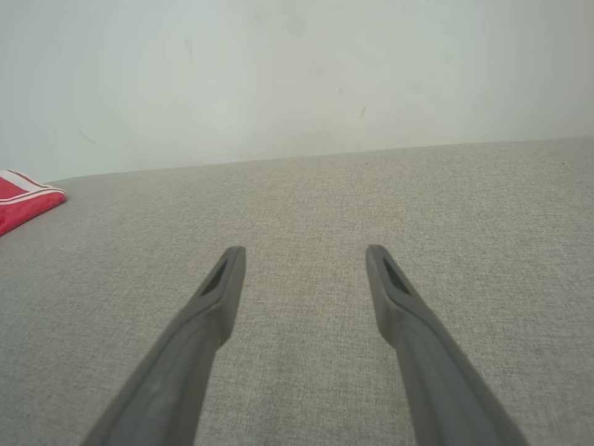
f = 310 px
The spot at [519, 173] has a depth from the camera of 0.241 m.
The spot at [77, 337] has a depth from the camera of 0.192 m.
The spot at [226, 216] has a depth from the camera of 0.270 m.
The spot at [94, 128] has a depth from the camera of 0.612 m.
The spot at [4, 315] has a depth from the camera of 0.225 m.
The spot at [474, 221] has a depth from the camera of 0.201 m.
